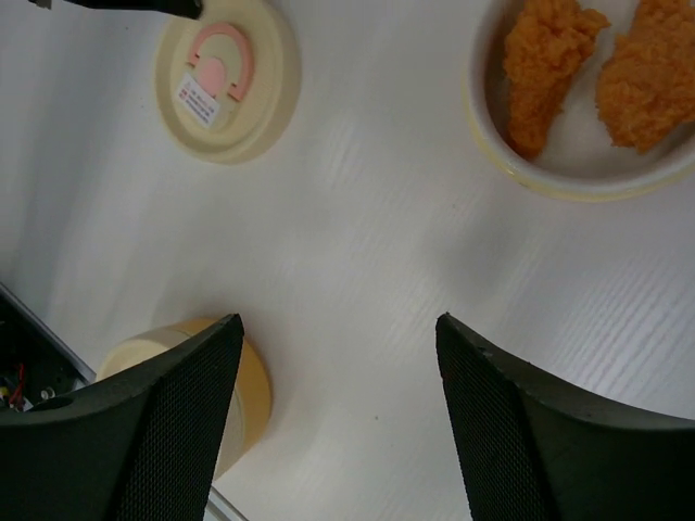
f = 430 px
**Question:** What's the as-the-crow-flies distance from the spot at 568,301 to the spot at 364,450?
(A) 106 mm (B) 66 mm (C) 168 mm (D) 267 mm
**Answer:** (C) 168 mm

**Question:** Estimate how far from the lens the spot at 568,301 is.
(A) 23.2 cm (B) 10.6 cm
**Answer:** (A) 23.2 cm

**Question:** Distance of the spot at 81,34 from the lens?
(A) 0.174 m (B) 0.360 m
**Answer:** (B) 0.360 m

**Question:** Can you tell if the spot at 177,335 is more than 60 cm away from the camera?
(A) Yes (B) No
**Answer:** (B) No

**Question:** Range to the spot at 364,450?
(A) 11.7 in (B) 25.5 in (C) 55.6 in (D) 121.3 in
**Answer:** (A) 11.7 in

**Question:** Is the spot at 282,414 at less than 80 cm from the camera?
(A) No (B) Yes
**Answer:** (B) Yes

